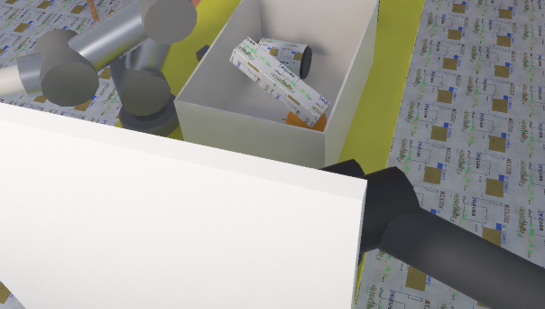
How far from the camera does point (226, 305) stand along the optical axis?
64.6cm

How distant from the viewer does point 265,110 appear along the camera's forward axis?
3.584 ft

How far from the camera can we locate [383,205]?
587mm

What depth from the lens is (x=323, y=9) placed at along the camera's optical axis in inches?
43.45

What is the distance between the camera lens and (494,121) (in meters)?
2.078

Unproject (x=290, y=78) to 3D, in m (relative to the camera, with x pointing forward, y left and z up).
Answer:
(0.944, -0.031, 0.135)

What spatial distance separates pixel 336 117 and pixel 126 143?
1.575 feet

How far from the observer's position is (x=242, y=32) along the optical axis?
3.591 ft

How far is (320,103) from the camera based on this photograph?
939 mm

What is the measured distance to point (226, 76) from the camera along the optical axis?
1071 mm

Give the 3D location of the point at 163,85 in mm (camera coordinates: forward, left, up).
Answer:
(982, 201, 128)

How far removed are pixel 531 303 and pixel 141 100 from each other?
0.709 metres

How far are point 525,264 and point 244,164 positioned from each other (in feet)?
1.086

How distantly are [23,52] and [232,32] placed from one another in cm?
189.0

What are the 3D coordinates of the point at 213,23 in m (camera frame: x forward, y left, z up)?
(1.303, 0.146, 0.322)

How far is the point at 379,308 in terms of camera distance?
1627 millimetres
